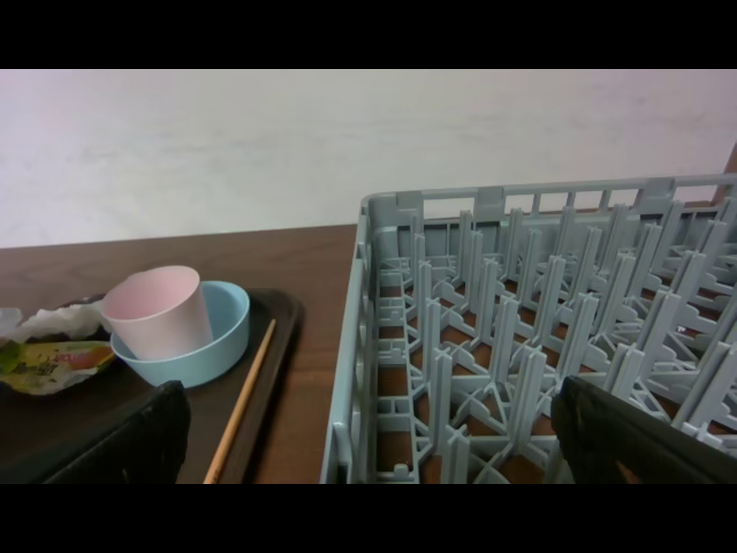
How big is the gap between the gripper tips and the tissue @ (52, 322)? 42.9 cm, roughly.
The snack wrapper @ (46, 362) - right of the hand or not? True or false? False.
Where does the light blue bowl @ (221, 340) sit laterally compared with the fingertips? About 12.1 cm left.
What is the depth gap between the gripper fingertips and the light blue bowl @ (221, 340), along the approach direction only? Approx. 18.8 cm.
